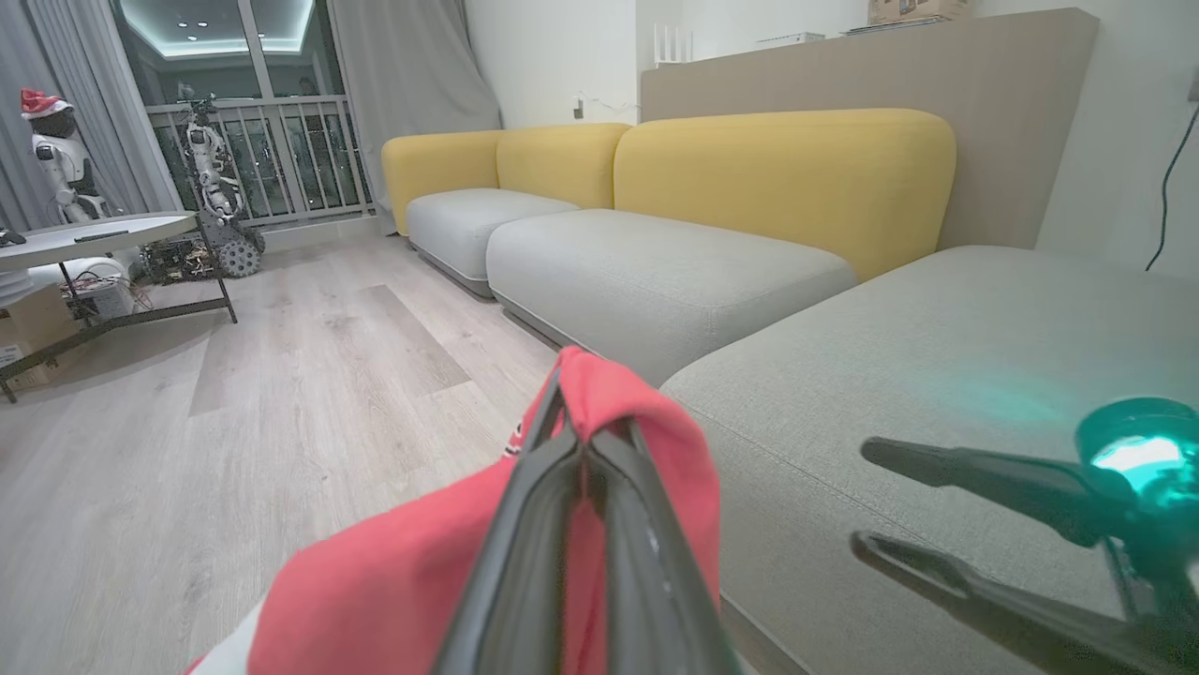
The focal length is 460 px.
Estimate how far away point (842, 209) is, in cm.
121.3
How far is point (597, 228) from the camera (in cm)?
148.9
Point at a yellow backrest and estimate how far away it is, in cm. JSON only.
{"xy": [826, 179], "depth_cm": 123.0}
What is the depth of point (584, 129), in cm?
223.4
